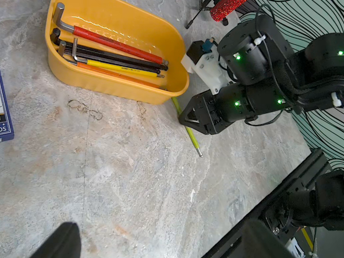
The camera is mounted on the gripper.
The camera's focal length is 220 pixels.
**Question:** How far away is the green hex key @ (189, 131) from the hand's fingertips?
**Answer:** Roughly 35.3 centimetres.

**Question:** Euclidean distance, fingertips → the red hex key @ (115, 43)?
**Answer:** Roughly 37.4 centimetres.

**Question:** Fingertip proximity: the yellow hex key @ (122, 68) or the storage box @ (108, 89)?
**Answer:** The storage box.

